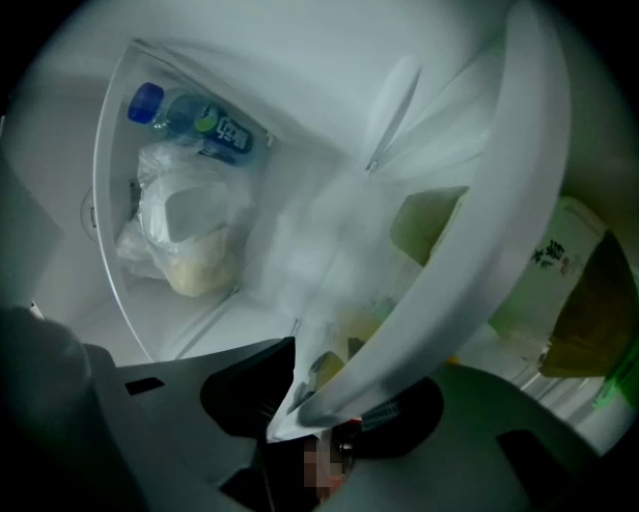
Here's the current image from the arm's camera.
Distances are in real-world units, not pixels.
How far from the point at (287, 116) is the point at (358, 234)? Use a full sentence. The straight-line distance between the point at (358, 234) and the point at (287, 116) is 23.1 cm.
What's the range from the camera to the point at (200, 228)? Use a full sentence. The camera sees the point at (200, 228) at a depth of 20.0 cm.
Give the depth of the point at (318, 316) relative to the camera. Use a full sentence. Looking through the camera, the point at (318, 316) is about 39.4 cm away.
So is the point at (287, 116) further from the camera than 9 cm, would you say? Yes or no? yes
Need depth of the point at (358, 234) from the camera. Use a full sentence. The point at (358, 234) appears at a camera distance of 30.9 cm.
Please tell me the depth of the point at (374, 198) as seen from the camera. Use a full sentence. From the lens, the point at (374, 198) is about 27.9 cm away.
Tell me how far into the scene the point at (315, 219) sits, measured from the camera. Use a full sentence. The distance between the lens and the point at (315, 219) is 31.6 cm.
